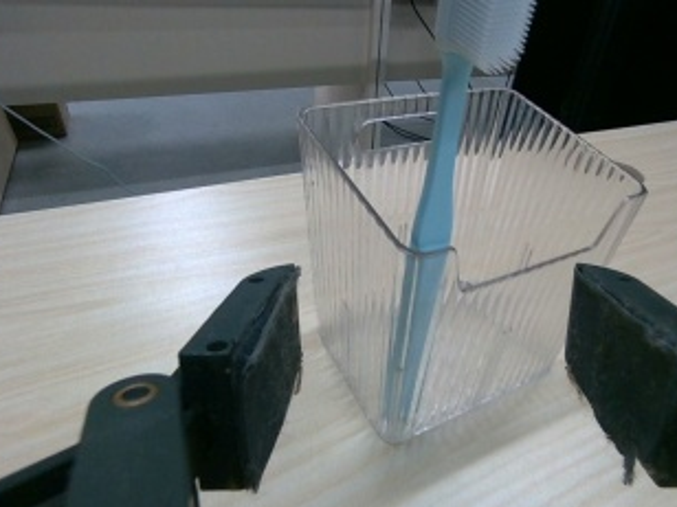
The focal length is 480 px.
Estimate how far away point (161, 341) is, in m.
0.237
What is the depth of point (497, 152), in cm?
24.2
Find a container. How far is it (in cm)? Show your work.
Location: (548, 198)
Edges: (468, 115), (493, 397)
Apparent size = √((493 - 468)² + (397 - 115)²) = 283 px
True size ≈ 13.5 cm
Distance = focal length · true size / apparent size = 480 · 13.5 / 283 = 22.9 cm
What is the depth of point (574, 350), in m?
0.103
